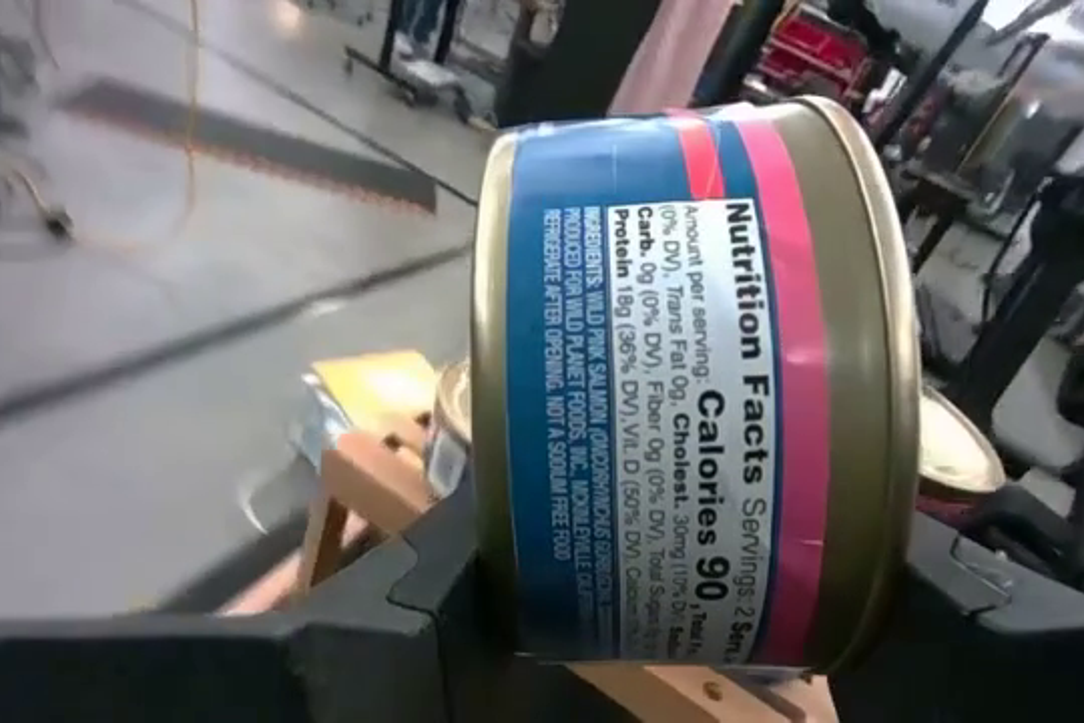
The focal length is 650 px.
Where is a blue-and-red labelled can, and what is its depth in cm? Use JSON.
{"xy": [695, 372], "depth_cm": 6.1}
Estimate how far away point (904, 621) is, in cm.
6.7
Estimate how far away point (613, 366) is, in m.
0.061
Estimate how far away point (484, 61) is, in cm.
429.7
